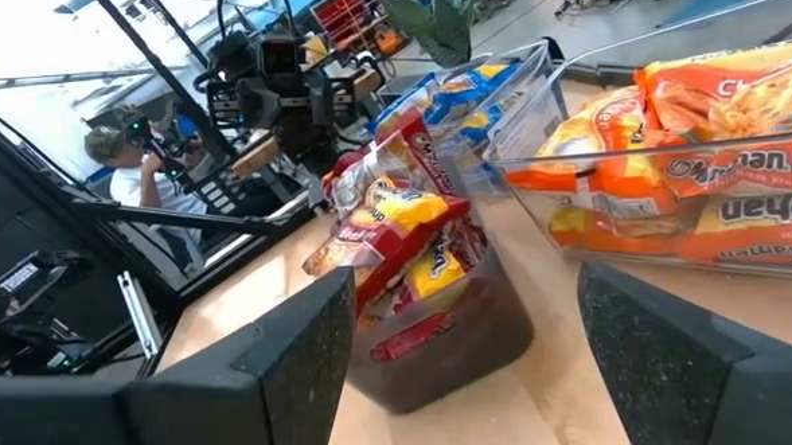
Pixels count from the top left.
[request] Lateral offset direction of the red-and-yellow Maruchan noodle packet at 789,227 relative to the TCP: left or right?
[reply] right
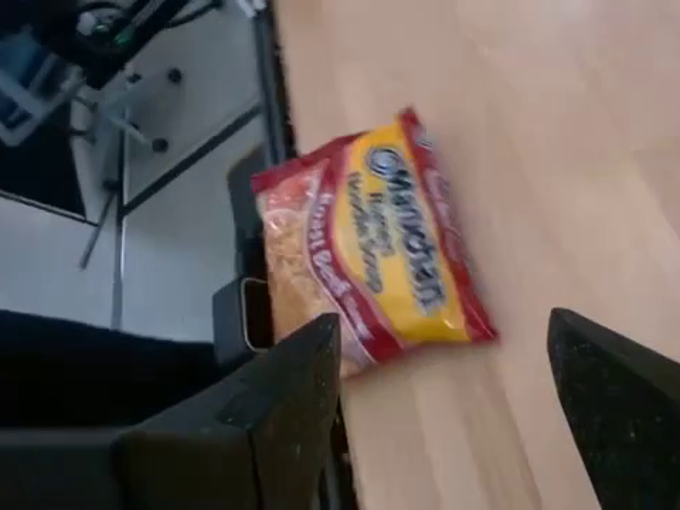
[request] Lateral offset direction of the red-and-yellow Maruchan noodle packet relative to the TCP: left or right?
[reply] left
